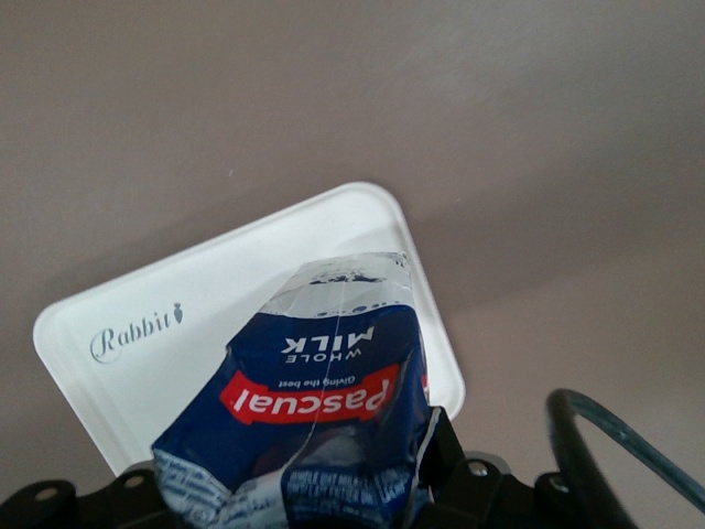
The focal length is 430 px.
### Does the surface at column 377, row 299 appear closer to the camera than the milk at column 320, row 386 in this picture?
No.

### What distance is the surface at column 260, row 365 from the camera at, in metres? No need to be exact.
0.14

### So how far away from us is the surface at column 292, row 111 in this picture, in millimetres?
306

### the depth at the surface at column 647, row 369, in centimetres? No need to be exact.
37

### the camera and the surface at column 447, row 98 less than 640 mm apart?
Yes.

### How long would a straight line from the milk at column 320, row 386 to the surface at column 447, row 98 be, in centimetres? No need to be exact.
25

